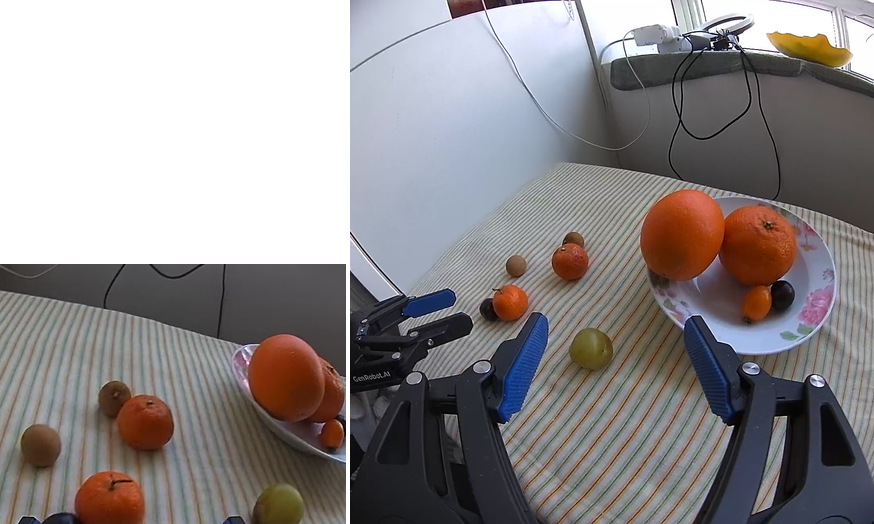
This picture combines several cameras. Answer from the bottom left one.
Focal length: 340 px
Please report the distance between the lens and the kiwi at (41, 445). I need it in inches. 8 inches
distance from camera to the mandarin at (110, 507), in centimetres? 16 centimetres
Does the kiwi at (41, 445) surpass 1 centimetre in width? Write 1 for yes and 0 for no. 1
